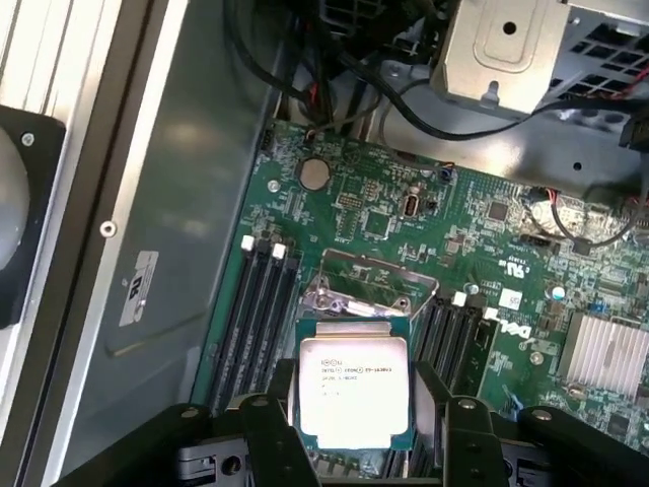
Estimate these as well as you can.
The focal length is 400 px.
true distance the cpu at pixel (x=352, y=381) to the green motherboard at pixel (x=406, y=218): 0.151 m
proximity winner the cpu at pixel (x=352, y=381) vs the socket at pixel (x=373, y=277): The cpu
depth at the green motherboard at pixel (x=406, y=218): 0.264 m
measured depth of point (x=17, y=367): 0.301 m
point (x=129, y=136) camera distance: 0.116 m
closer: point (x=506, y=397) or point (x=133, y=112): Point (x=133, y=112)
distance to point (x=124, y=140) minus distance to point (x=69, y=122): -0.183 m
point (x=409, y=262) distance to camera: 0.264 m
